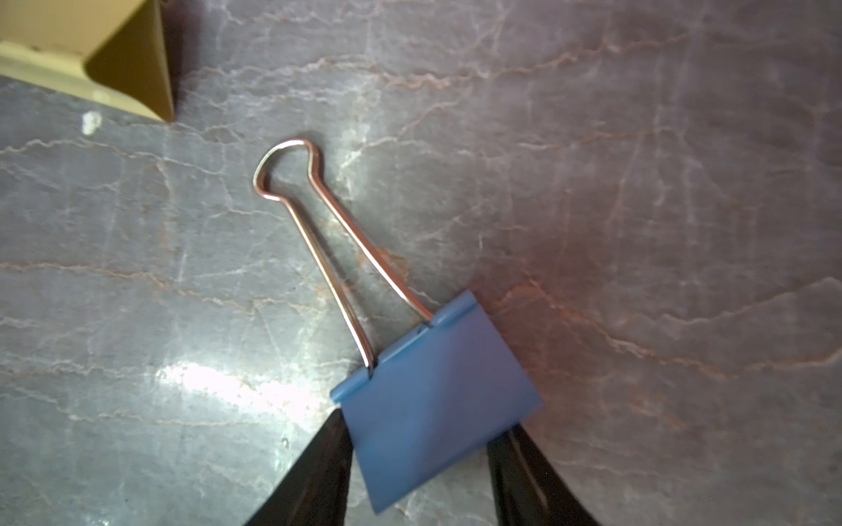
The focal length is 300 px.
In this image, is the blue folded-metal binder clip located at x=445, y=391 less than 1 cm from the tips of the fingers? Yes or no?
No.
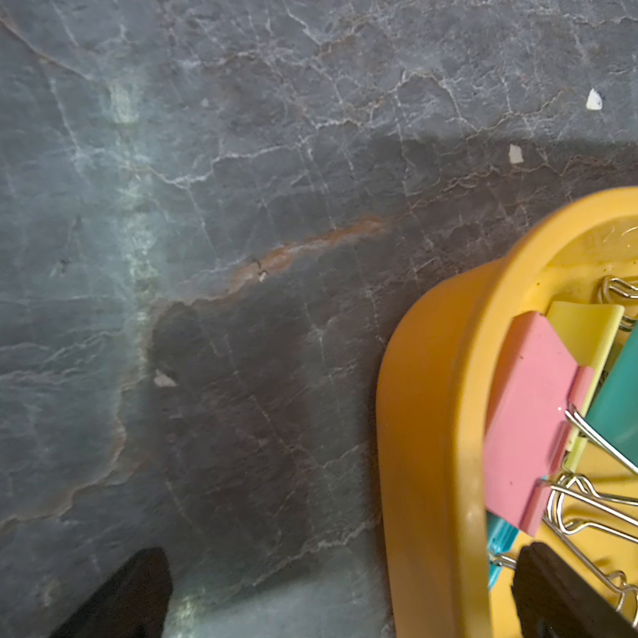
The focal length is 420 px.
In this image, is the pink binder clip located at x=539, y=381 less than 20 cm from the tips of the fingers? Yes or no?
Yes.
